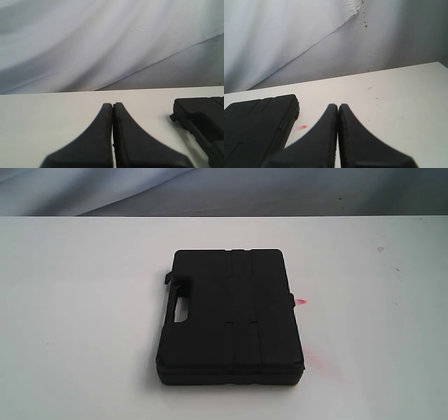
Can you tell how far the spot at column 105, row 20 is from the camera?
roughly 34.8 inches
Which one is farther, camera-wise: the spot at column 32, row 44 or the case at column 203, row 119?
the spot at column 32, row 44
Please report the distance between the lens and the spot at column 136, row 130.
roughly 3.1 inches
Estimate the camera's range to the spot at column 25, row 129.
roughly 19.6 inches
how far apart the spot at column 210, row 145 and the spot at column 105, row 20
roughly 28.3 inches
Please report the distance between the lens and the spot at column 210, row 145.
roughly 13.8 inches
